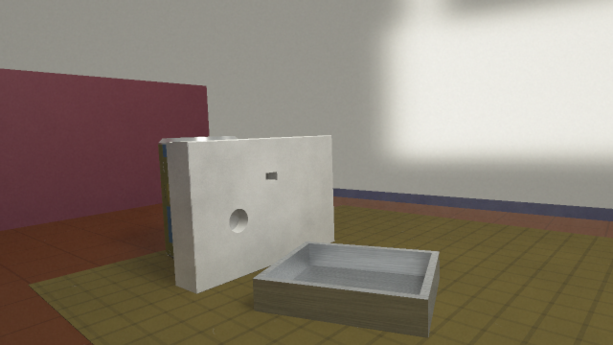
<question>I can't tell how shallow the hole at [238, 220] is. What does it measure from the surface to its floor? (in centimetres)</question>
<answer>roughly 1.1cm</answer>
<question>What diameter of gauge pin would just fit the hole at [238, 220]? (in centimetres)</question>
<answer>roughly 1.9cm</answer>
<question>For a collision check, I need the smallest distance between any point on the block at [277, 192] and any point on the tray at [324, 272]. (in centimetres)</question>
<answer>roughly 2.5cm</answer>
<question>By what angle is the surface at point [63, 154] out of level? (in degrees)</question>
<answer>roughly 90 deg</answer>
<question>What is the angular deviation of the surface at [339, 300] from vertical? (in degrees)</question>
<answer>roughly 0 deg</answer>
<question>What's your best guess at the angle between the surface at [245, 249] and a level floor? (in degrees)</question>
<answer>roughly 90 deg</answer>
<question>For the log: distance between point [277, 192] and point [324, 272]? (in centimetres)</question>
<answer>roughly 7.8cm</answer>
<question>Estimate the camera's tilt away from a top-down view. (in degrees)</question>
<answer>roughly 84 deg</answer>
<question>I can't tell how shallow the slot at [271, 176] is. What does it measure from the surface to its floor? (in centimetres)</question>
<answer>roughly 1.1cm</answer>
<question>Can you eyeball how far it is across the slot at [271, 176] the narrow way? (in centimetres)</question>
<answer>roughly 0.7cm</answer>
